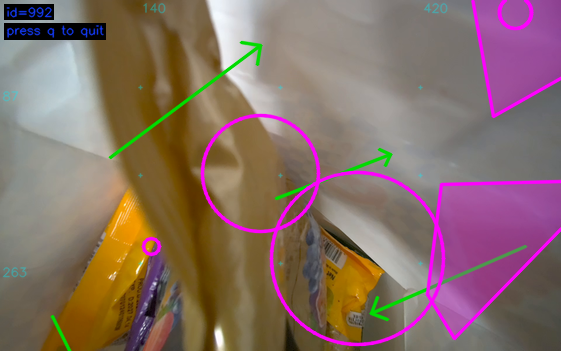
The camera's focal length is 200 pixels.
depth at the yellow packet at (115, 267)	150 mm
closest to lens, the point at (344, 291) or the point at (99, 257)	the point at (99, 257)
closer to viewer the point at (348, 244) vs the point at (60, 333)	the point at (60, 333)
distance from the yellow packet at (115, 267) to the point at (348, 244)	223 mm
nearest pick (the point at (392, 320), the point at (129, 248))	the point at (129, 248)
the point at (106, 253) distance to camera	151 mm
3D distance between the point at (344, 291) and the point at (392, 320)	59 mm
